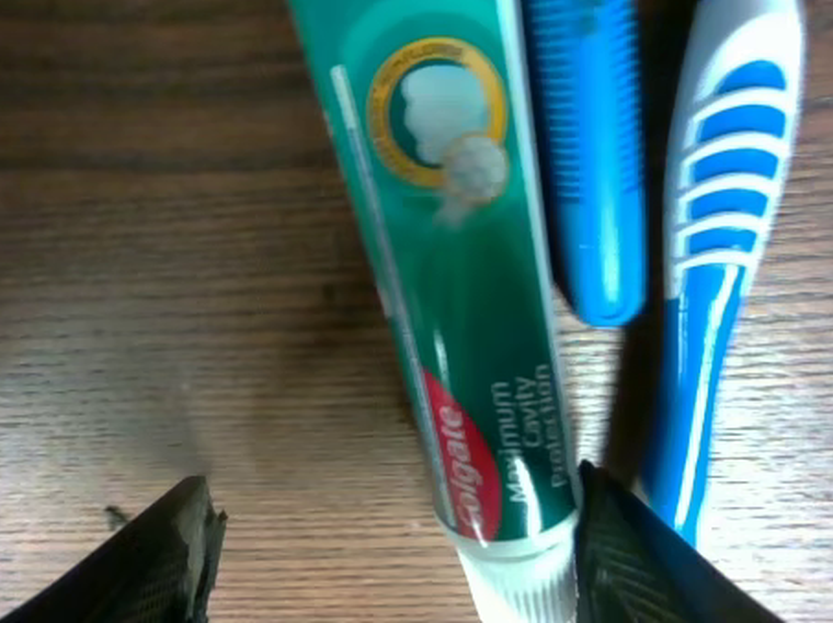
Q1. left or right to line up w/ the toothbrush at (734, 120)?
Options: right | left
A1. right

